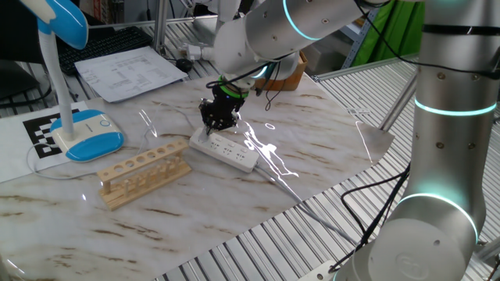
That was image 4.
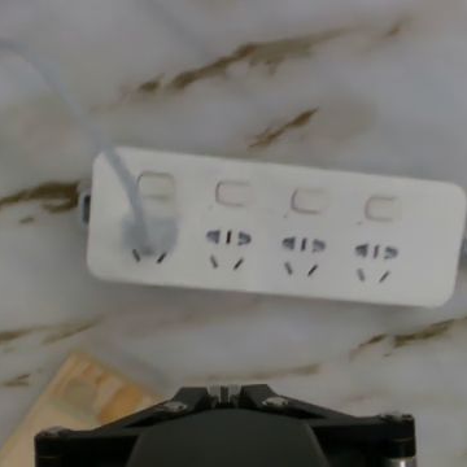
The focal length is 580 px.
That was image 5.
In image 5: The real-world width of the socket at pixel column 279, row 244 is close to 7 centimeters.
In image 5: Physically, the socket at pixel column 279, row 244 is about 21 centimeters in length.
